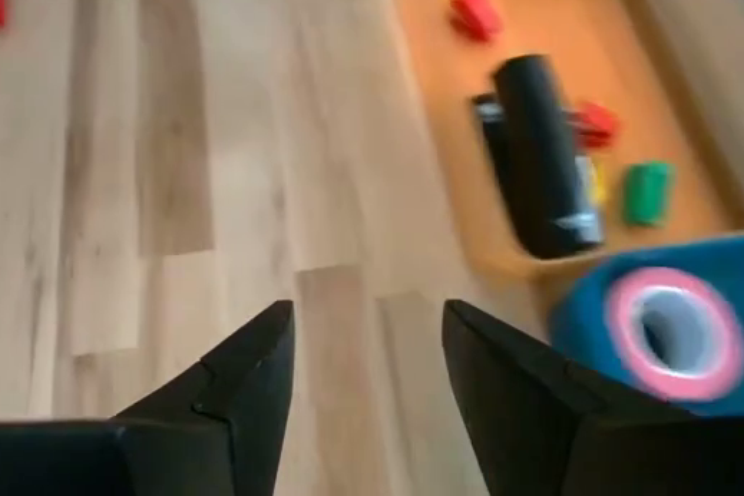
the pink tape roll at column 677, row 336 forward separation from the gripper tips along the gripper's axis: 100 mm
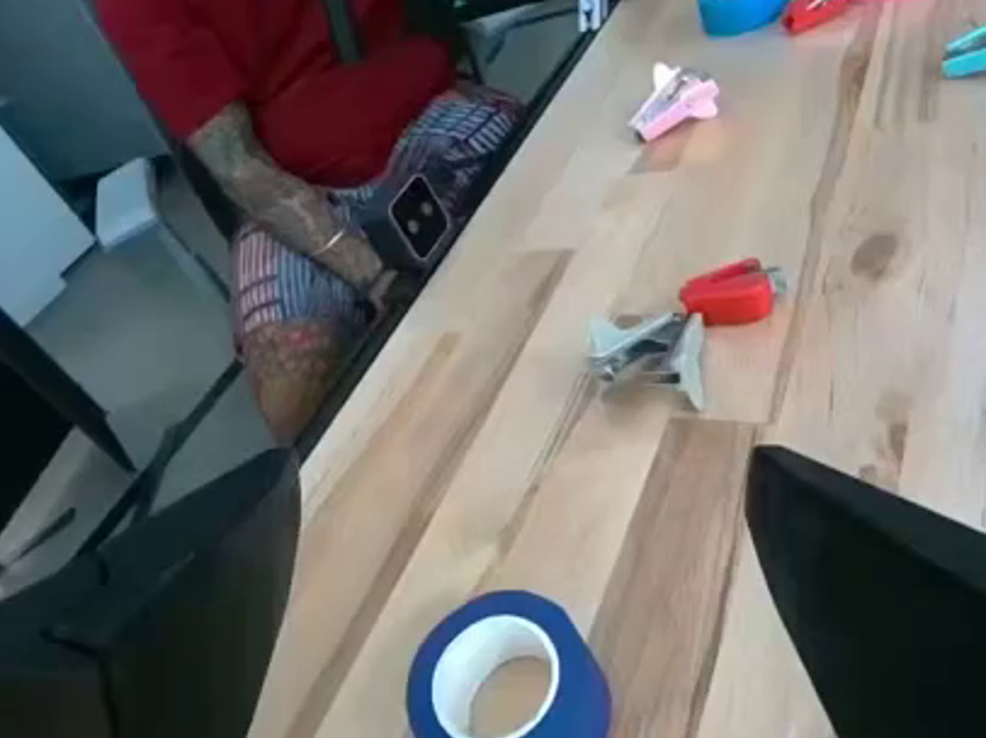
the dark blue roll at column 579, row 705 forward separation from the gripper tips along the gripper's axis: 84 mm
